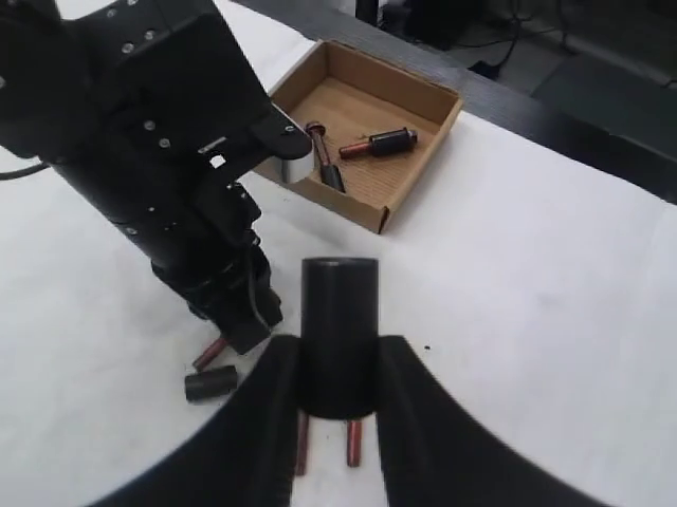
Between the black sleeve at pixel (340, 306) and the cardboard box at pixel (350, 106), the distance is 43.1 centimeters.
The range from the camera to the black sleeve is 11.3 centimeters.
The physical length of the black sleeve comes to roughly 3.5 centimeters.
